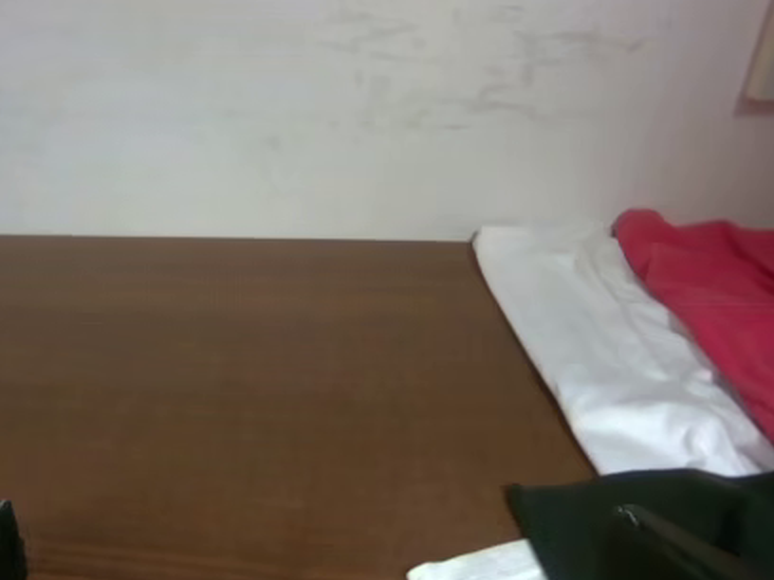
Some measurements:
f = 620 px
Relative to the gripper, how far over to the left or right is the white garment at pixel (653, 416)? -> Right by 20.4 cm.
Is the white garment at pixel (653, 416) beyond where the jaws end up after a 20 cm advance along their pointing direction? -> Yes.
